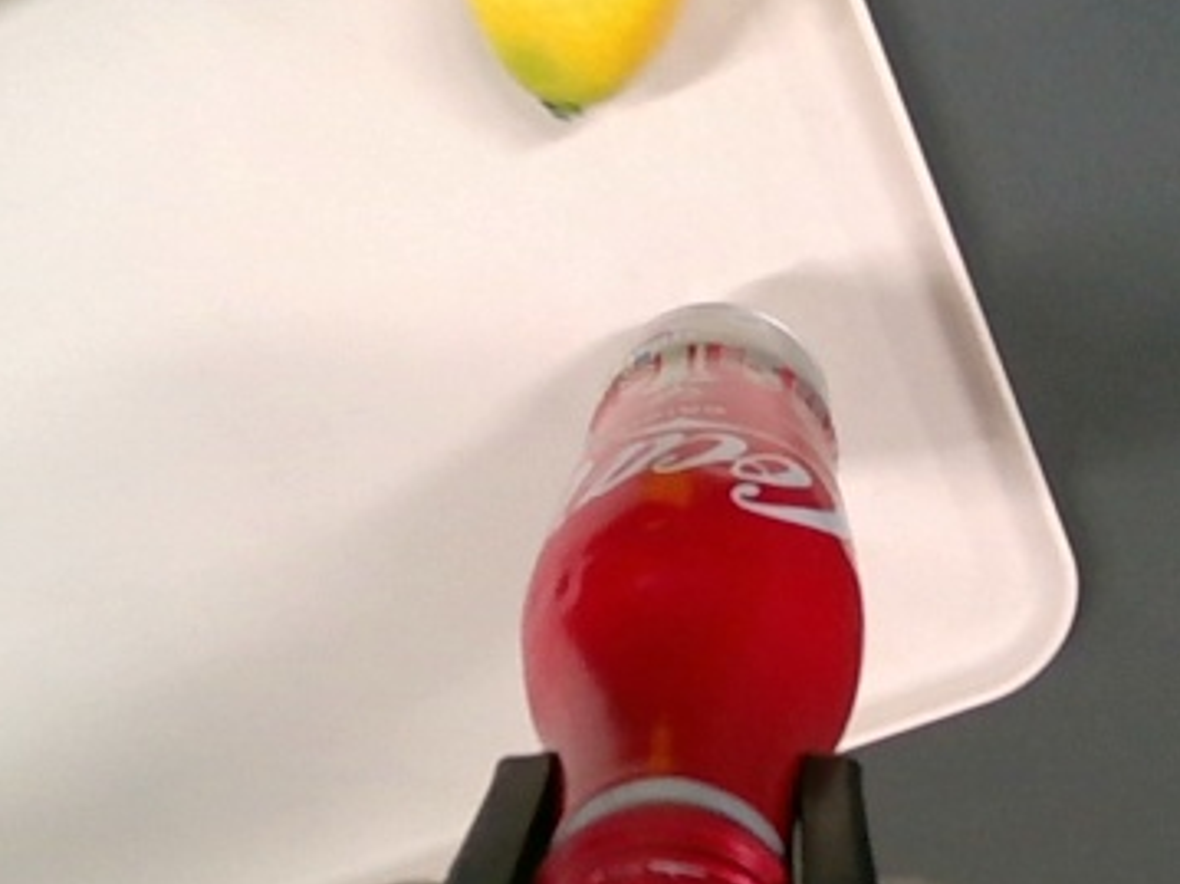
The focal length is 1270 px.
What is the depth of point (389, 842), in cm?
35.9
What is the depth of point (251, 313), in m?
0.310
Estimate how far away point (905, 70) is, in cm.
29.0
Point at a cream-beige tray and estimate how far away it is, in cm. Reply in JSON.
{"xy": [106, 425], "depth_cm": 31.9}
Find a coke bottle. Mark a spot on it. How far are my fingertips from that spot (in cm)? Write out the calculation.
Where the fingertips would meet: pixel (661, 828), depth ≈ 15.5 cm
Coke bottle: pixel (688, 609), depth ≈ 17.6 cm
Ahead = object depth - fingertip depth = 17.6 - 15.5 = 2.1 cm
Right of the fingertips ≈ 0.2 cm
Down from the fingertips ≈ -2.3 cm
Total distance = sqrt(ahead^2 + right^2 + down^2) = sqrt(2.1^2 + 0.2^2 + (-2.3)^2) = 3.1 cm
